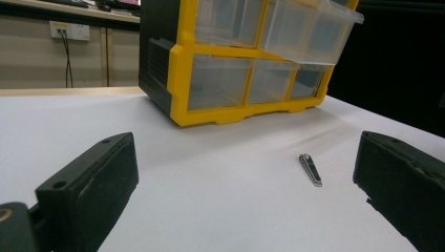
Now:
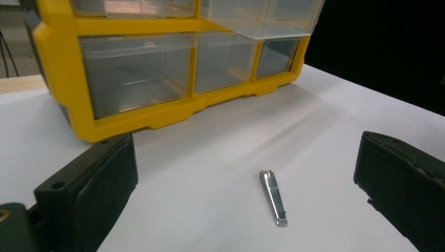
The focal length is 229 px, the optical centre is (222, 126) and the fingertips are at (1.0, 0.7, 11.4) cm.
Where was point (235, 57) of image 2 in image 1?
[272, 83]
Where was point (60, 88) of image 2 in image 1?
[176, 84]
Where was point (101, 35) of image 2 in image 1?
[204, 54]
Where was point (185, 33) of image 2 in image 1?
[248, 58]
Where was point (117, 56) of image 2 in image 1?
[208, 67]
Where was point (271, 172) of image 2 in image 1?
[308, 155]
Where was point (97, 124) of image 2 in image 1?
[187, 113]
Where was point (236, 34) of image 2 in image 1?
[282, 60]
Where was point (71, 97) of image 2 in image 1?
[181, 91]
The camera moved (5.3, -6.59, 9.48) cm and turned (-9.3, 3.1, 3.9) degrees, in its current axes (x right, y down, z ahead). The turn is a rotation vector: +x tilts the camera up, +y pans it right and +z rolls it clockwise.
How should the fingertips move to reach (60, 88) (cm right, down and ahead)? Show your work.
Same point in image 1: (176, 84)
Lens distortion: small
Corrected for the turn = (176, 84) rotated by (9.3, -3.1, -3.9) degrees = (156, 47)
Disparity in x = 156 − 60 = 96 px
Pixels from centre = 156 − 222 = -66 px
Depth = (focal length × move right − pixels from centre × move ahead) ÷ disparity = (229 × 5.3 − (-66) × 9.48) ÷ 96 = (1213.7 − (-625.68)) ÷ 96 = 1839.38 ÷ 96 = 19.2 cm
Right of the camera ≈ -13.8 cm
Down from the camera ≈ -3.2 cm
Offset = (right, down, depth) − fingertips = (-13.8, -3.2, 19.2) − (1.0, 0.7, 11.4) = (-14.8, -3.9, 7.8) cm
Would the fingertips close on that exact spot? no
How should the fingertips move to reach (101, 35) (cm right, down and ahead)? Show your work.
Same point in image 1: (204, 54)
Lens distortion: small
Corrected for the turn = (204, 54) rotated by (9.3, -3.1, -3.9) degrees = (183, 12)
Disparity in x = 183 − 101 = 82 px
Pixels from centre = 183 − 222 = -39 px
Depth = (focal length × move right − pixels from centre × move ahead) ÷ disparity = (229 × 5.3 − (-39) × 9.48) ÷ 82 = (1213.7 − (-369.72)) ÷ 82 = 1583.42 ÷ 82 = 19.3 cm
Right of the camera ≈ -10.4 cm
Down from the camera ≈ -7.8 cm
Offset = (right, down, depth) − fingertips = (-10.4, -7.8, 19.3) − (1.0, 0.7, 11.4) = (-11.4, -8.5, 7.9) cm
Would the fingertips close on that exact spot? no
